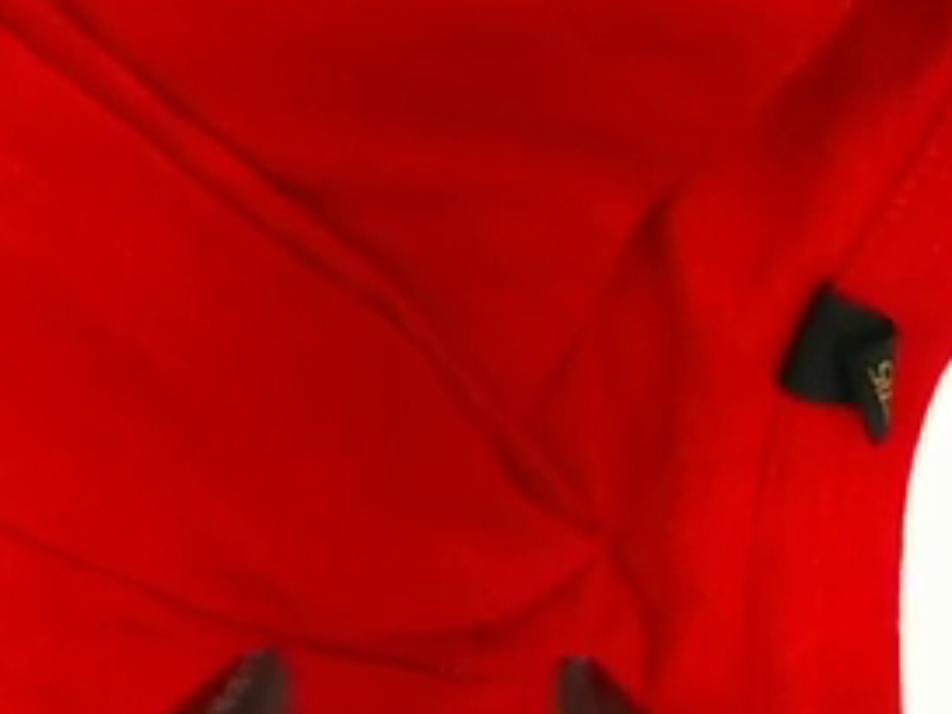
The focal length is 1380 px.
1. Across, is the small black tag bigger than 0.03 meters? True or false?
False
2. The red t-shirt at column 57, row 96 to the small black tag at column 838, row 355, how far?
0.111 meters
